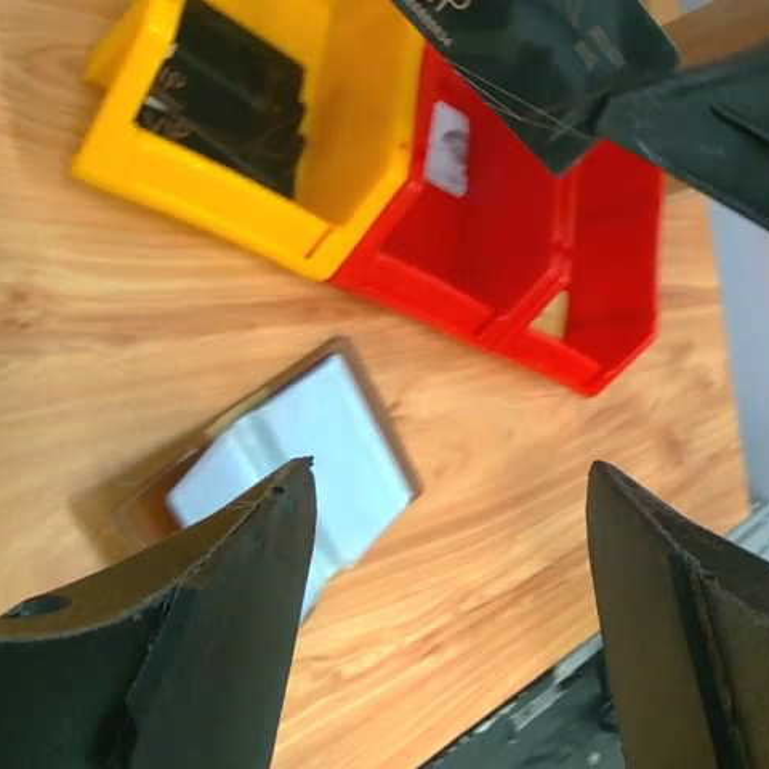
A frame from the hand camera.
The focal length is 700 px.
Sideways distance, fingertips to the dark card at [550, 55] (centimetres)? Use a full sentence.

The left-right offset of the dark card at [550, 55] with respect to the end effector is 3.0cm to the right.

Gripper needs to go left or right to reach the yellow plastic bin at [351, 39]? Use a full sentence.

Aligning the TCP with the yellow plastic bin at [351, 39] requires a shift to the left.

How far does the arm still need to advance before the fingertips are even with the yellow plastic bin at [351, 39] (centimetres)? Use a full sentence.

For the fingertips to be even with the yellow plastic bin at [351, 39], the arm must advance 29.8cm.

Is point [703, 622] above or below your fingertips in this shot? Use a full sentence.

Point [703, 622] appears below the fingertips in the shot.

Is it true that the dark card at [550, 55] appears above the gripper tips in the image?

Yes.

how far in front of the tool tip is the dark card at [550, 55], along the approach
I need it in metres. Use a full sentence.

Along the gripper's pointing direction, the dark card at [550, 55] lies ahead of the fingertips by 0.138m.

